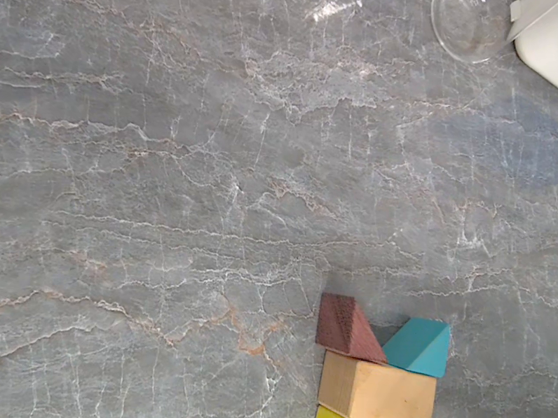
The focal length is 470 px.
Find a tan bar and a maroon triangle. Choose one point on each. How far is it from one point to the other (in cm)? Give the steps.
Tan bar: pixel (378, 396), depth ~ 25.1 cm
Maroon triangle: pixel (343, 331), depth ~ 25.3 cm
Difference in the image plane ~ 3.7 cm
Depth difference = 25.3 - 25.1 = 0.2 cm
Straight-line distance = sqrt(difference in the image plane**2 + depth difference**2) = sqrt(3.7**2 + 0.2**2) = 3.7 cm
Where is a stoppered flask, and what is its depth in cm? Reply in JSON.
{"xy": [479, 7], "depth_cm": 35.1}
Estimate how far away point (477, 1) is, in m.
0.351
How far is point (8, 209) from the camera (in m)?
0.211
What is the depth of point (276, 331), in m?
0.263
